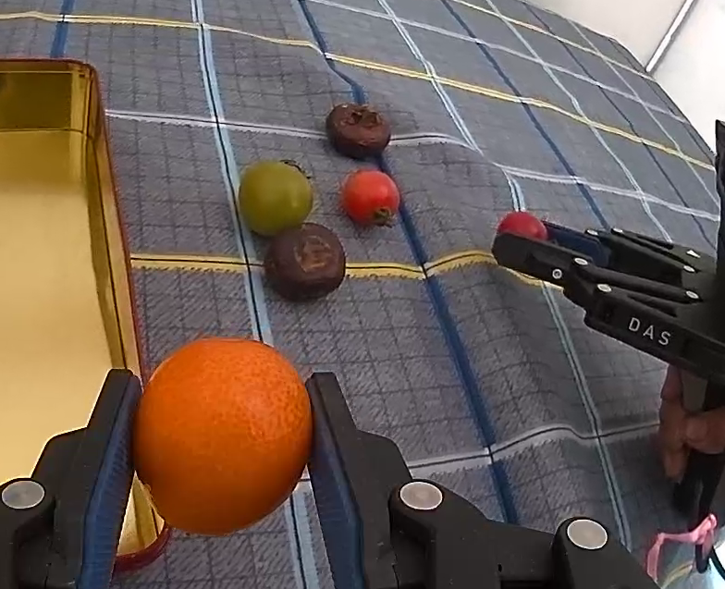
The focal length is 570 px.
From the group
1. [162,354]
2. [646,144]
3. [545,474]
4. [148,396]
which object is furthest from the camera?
[646,144]

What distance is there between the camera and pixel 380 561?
0.245 ft

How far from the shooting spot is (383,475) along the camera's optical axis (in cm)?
9.2

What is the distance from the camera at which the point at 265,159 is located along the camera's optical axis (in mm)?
327

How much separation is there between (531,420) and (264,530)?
0.456 ft

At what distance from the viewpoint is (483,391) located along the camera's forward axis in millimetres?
285

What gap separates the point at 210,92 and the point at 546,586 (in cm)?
34.7

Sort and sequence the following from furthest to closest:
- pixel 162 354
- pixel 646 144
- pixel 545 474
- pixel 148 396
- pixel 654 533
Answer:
pixel 646 144, pixel 654 533, pixel 545 474, pixel 162 354, pixel 148 396

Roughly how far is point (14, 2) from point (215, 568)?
0.41 meters

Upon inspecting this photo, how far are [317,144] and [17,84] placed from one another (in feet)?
0.62

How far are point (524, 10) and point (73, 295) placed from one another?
0.78 metres

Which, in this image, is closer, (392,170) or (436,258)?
(436,258)

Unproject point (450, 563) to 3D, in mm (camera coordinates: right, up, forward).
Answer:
(14, -36, 71)

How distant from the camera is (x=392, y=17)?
53.6cm

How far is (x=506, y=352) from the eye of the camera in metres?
0.29

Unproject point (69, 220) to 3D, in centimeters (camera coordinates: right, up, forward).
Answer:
(-14.0, 3.5, 24.5)

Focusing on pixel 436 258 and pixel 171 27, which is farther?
pixel 171 27

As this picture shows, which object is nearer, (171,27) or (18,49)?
(18,49)

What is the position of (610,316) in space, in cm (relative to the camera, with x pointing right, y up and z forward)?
(11.2, -1.2, 23.7)

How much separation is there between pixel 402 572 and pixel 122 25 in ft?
1.34

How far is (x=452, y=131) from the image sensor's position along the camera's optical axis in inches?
16.99

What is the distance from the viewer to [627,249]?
30.3 centimetres

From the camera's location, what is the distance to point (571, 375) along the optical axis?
12.84 inches
